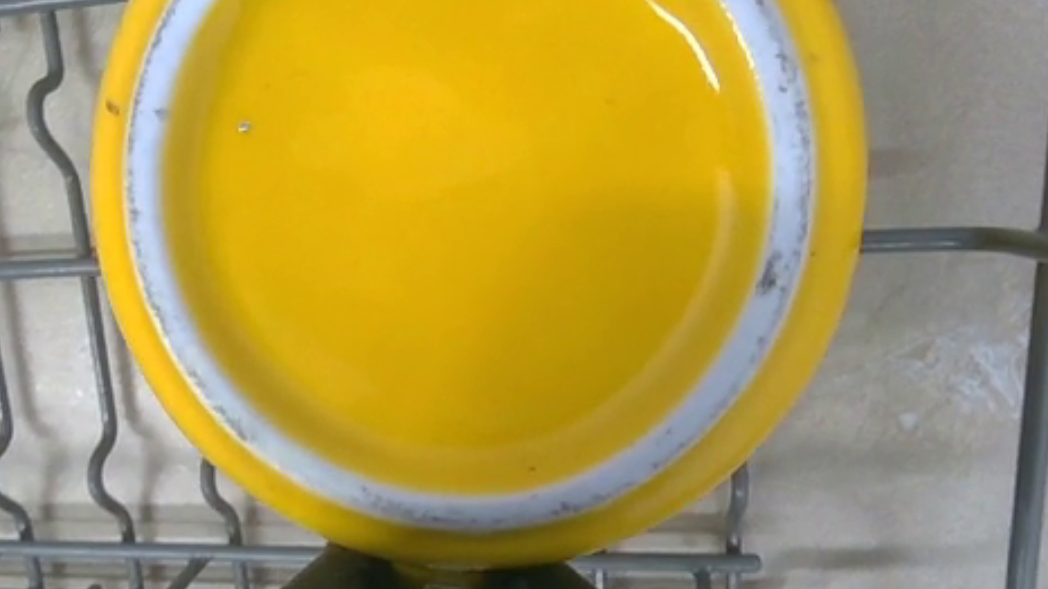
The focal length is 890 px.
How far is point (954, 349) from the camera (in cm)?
17.6
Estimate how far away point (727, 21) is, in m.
0.086
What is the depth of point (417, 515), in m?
0.097
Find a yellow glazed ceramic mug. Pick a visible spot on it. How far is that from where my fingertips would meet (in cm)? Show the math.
Where the fingertips would meet: pixel (439, 499), depth ≈ 15.0 cm
Yellow glazed ceramic mug: pixel (480, 151), depth ≈ 9.3 cm
Forward = object depth − fingertip depth = 9.3 − 15.0 = -5.7 cm
Right of the fingertips ≈ 0.5 cm
Down from the fingertips ≈ -4.2 cm
Total distance = √(forward² + right² + down²) = √((-5.7)² + 0.5² + (-4.2)²) = 7.1 cm
